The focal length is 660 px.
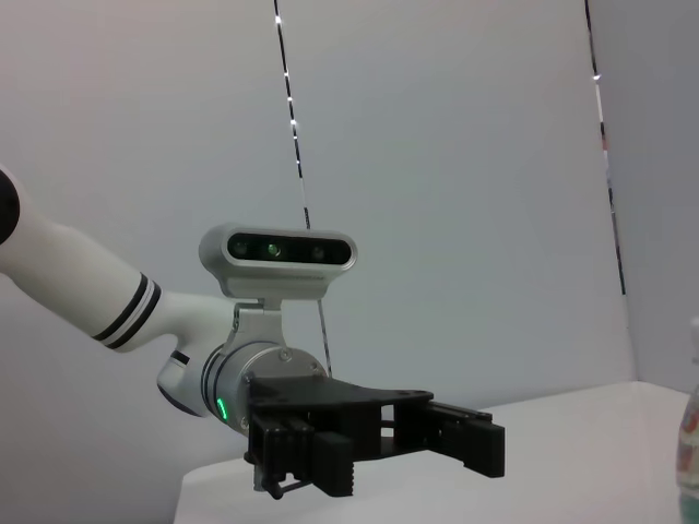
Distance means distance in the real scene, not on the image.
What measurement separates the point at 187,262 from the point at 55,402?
23.0 cm

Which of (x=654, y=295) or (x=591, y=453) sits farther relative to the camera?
(x=654, y=295)

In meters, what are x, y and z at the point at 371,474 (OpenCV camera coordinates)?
(0.016, 0.216, 0.678)

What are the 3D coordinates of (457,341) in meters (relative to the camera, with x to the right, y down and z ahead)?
(0.132, 0.103, 0.869)

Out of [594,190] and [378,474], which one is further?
[594,190]

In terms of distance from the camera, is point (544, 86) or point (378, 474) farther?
point (544, 86)

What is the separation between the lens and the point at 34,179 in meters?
0.813

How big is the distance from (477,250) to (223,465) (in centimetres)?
41.9

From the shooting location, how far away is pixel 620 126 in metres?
0.845

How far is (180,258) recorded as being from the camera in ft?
2.734

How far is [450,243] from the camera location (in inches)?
34.09

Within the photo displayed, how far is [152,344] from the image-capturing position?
81.8 centimetres

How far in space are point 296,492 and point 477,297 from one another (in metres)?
0.351

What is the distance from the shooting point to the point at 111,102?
82.2 centimetres

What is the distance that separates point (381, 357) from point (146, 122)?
0.419 meters

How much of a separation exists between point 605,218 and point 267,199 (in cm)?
44.7

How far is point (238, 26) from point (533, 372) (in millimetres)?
586

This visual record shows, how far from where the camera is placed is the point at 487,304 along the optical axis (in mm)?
872

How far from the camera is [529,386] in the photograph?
34.56 inches

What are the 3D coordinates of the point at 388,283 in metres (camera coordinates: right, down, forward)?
(0.041, 0.026, 0.860)

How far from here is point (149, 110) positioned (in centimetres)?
82.6
